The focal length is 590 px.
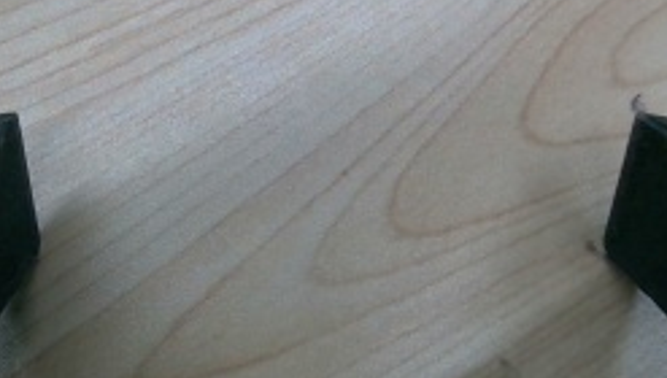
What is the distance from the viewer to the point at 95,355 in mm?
85

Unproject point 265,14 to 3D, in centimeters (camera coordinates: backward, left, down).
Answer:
(-10.6, 1.3, -3.2)

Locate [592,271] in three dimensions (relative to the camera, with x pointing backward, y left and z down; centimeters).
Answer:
(-9.7, -4.0, 1.3)

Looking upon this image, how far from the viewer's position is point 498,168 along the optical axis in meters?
0.101

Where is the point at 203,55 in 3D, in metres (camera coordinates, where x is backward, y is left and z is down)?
(-0.103, 0.023, -0.024)

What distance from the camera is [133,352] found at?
0.280 ft

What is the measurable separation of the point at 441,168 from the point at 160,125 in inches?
1.89

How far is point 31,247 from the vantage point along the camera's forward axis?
8.5 cm

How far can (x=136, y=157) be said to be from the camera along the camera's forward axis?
0.313 ft

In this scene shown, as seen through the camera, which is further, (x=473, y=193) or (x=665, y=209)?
(x=473, y=193)

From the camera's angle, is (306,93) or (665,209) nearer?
(665,209)

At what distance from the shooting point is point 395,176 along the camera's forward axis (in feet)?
0.323

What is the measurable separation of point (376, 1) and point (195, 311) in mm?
65

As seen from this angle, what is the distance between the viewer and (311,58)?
0.104 metres

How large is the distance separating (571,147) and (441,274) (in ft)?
0.108

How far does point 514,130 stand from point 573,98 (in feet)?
0.044

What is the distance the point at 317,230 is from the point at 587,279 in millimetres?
43

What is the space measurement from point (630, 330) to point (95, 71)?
0.317ft

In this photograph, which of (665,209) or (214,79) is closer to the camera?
(665,209)

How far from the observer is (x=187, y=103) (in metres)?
0.099

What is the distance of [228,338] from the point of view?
0.087m
